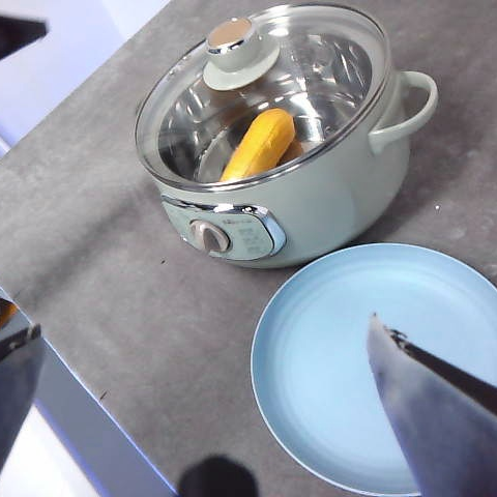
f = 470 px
1. What does the steamer measure across? (Unit: millimetres) Leave out the unit.
240
2. How far is the corn located at (256, 145) to the steamer located at (337, 198)? (Unit: millimetres) Leave out the unit.
116
3. Between the corn and the steamer, which is at greater depth?
corn
